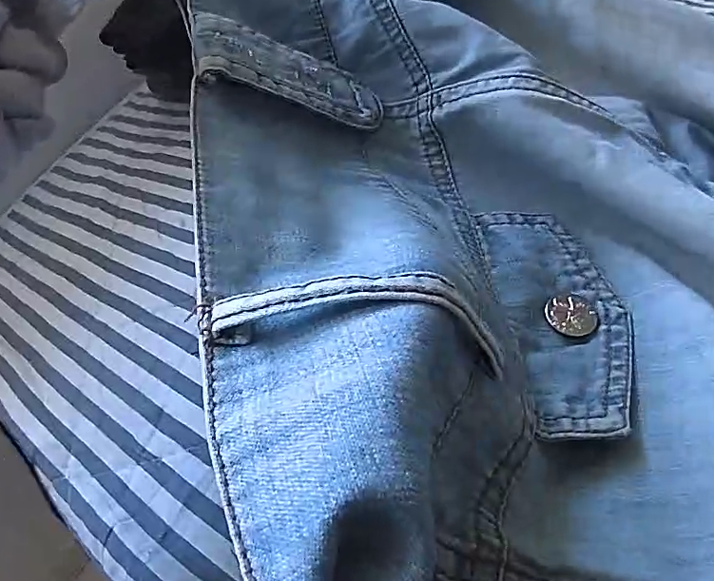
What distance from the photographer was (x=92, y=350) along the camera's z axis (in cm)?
37.5

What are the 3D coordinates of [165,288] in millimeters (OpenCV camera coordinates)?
(-131, -4, 390)

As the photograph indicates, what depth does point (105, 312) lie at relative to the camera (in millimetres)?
400

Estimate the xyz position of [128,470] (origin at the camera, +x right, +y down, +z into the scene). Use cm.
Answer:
(-12.6, 9.5, 29.4)

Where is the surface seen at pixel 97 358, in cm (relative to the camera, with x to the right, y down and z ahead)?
(-17.5, 4.1, 36.8)

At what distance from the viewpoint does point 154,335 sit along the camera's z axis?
1.185 feet

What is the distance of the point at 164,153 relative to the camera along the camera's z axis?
1.713 feet

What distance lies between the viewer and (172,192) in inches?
18.48

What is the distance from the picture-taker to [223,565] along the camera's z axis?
0.789ft

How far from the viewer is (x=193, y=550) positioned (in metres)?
0.250

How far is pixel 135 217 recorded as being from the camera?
467mm

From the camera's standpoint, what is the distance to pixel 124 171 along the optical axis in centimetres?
53.3
